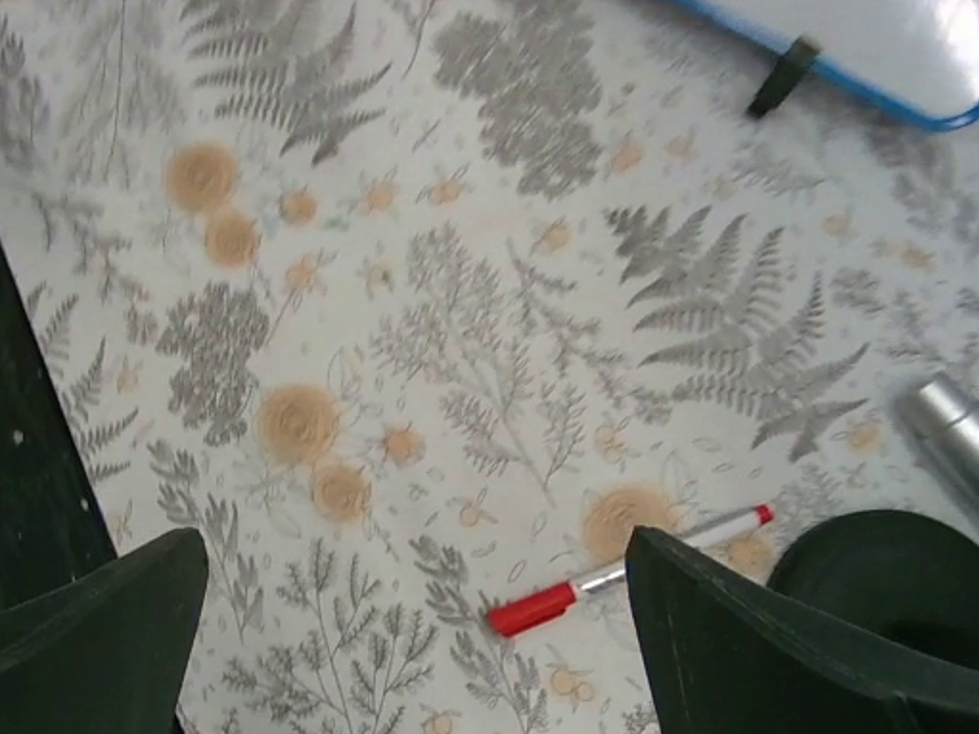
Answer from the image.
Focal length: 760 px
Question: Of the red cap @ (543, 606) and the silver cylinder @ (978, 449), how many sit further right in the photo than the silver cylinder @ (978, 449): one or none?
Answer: none

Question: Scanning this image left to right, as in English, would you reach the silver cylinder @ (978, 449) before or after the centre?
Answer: after

